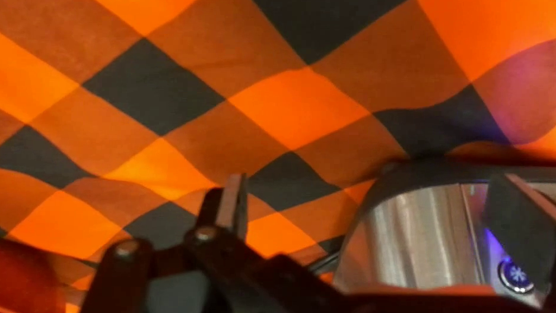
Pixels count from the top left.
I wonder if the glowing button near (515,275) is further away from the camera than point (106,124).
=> No
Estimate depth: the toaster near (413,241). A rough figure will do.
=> 17 cm
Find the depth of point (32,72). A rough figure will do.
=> 17 cm
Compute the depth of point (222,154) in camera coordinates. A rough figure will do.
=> 20 cm
